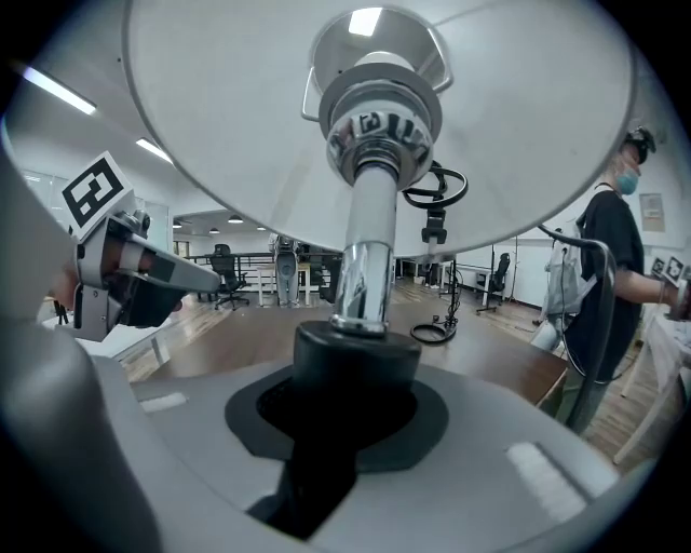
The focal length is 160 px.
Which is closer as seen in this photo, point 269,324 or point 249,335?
point 249,335

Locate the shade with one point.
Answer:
(270, 118)

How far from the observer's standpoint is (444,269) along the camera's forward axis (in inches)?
164.06

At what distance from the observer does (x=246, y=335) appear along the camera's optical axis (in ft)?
1.694

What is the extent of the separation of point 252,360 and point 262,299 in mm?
2981

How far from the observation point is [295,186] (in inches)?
5.03

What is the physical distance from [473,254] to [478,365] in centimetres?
350.7

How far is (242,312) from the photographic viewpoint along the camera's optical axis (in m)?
0.725

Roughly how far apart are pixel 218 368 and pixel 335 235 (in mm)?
460

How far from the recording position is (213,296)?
3029 mm

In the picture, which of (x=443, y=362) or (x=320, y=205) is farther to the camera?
(x=443, y=362)

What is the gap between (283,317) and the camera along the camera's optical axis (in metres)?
0.705

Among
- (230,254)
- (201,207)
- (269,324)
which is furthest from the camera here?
(201,207)

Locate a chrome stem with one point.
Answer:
[365, 238]

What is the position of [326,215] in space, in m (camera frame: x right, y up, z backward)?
(-0.017, 0.053, -0.143)

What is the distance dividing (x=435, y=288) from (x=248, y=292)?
15.973 feet

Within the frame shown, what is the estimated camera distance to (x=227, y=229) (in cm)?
392.6

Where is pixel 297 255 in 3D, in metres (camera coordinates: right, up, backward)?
(-0.787, 0.306, -2.640)

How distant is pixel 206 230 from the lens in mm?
3732
